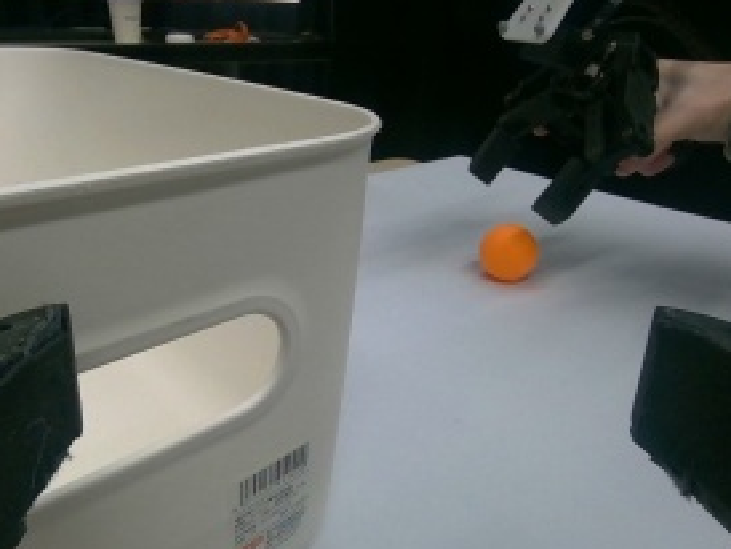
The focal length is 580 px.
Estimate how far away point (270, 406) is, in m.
0.152
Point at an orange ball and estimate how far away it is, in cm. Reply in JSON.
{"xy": [510, 249], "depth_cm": 39.9}
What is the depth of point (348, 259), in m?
0.156
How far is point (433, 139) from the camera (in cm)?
122.2
